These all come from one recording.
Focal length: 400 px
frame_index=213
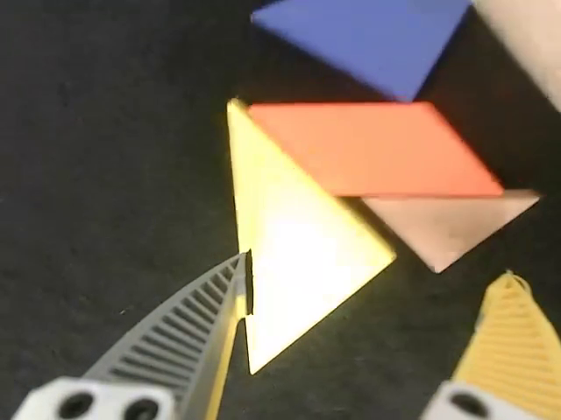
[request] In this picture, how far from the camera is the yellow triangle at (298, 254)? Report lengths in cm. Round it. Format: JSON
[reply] {"answer_cm": 13}
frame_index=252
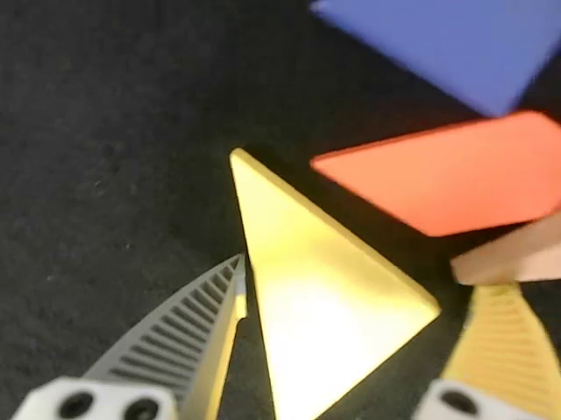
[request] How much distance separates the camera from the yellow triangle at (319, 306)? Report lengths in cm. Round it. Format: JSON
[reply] {"answer_cm": 11}
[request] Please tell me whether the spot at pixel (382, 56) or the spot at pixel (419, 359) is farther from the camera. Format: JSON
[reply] {"answer": "spot at pixel (419, 359)"}
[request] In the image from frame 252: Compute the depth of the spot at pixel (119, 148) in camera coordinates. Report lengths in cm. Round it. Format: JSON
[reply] {"answer_cm": 10}
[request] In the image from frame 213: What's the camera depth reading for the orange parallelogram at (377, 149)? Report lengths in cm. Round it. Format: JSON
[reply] {"answer_cm": 11}
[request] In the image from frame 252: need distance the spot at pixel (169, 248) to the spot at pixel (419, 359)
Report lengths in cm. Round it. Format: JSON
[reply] {"answer_cm": 8}
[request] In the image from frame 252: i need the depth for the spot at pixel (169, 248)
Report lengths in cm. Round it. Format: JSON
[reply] {"answer_cm": 11}
